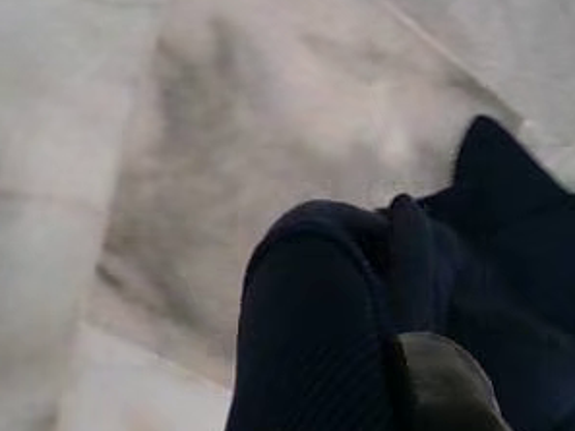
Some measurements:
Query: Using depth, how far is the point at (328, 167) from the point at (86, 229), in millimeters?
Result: 213 millimeters.
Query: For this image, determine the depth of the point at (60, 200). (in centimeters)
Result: 68.1 centimeters.
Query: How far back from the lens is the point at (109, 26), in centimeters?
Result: 69.7 centimeters.
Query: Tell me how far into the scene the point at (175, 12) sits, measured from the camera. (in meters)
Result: 0.688 meters.
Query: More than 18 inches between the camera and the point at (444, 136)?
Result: Yep.
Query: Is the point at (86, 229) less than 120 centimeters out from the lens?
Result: Yep.
